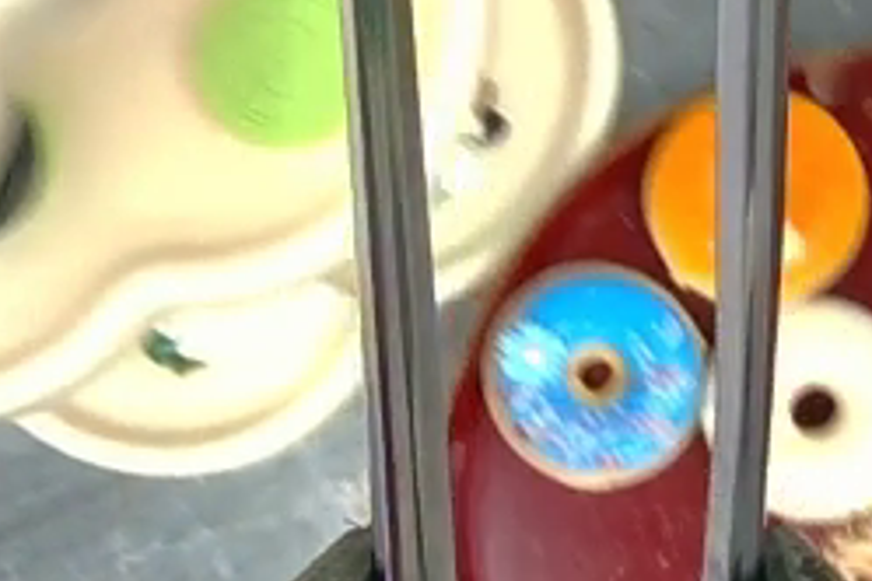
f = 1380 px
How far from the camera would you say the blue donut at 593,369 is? 44.0 centimeters
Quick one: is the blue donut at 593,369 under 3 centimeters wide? no
